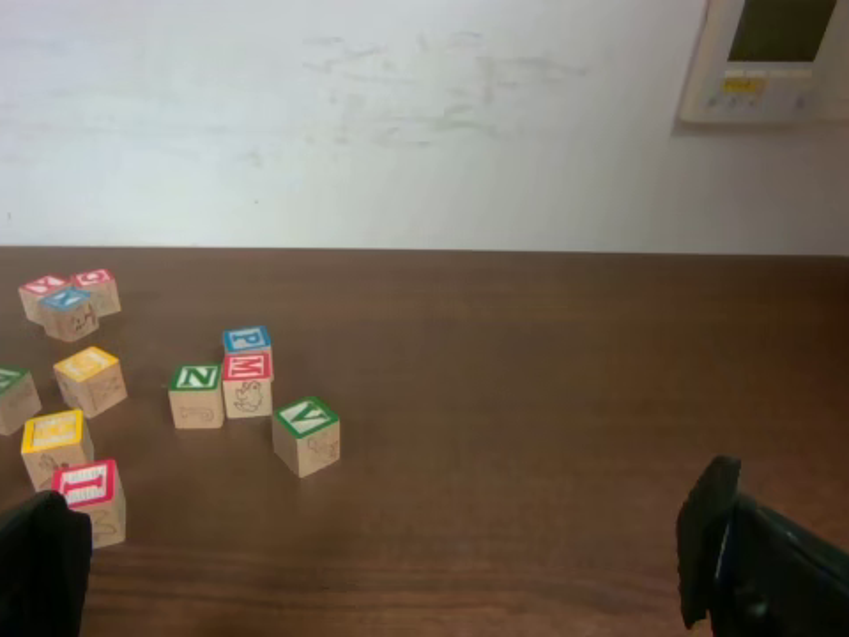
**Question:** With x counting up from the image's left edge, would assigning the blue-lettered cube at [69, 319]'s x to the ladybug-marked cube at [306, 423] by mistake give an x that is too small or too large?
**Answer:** too small

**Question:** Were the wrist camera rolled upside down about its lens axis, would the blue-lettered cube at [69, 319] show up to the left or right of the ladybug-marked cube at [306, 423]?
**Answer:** right

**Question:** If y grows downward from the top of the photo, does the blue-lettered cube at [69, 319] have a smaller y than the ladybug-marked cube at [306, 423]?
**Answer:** yes

